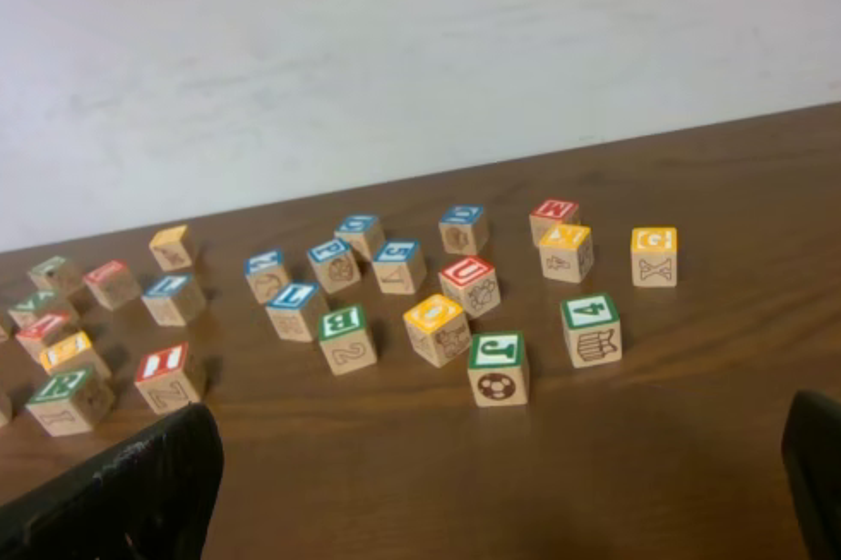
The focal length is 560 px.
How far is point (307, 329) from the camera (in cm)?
39.7
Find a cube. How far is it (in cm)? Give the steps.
Location: (590, 312)
Edges: (586, 296), (597, 363)
Span in the image = √((597 - 586)² + (363 - 296)²) = 68 px
Physical span ≈ 4.1 cm
Distance from the camera = focal length × physical span / span in the image = 560 × 4.1 / 68 = 33.8 cm
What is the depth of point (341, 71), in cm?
56.9
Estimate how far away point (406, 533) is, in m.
0.27
